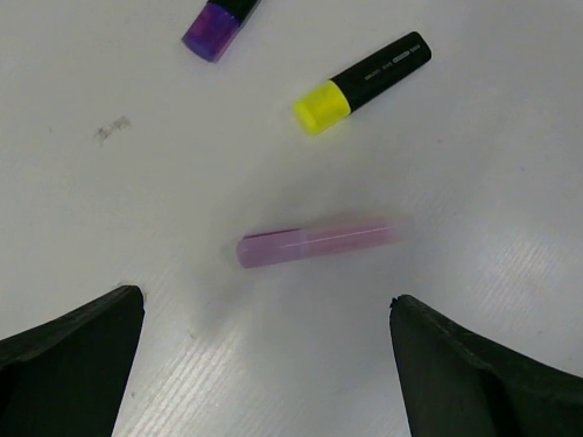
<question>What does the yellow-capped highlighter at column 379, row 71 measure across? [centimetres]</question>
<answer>2.6</answer>
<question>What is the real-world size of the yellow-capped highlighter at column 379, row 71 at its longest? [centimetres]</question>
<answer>10.6</answer>
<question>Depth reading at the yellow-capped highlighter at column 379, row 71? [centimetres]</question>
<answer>31.1</answer>
